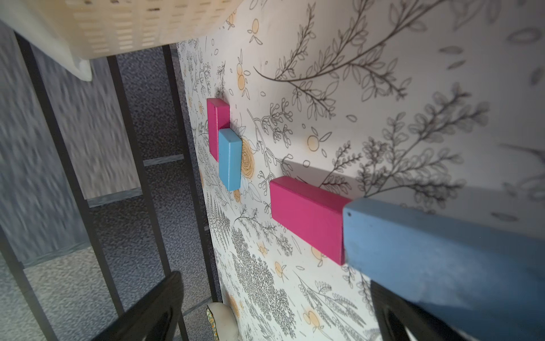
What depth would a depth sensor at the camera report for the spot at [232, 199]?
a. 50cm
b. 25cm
b.
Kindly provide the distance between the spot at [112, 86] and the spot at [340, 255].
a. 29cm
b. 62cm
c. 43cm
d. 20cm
c.
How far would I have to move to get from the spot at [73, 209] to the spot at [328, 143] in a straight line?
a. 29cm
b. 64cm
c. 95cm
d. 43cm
d.
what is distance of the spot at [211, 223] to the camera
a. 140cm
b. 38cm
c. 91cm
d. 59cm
b.
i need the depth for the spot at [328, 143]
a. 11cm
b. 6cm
a.
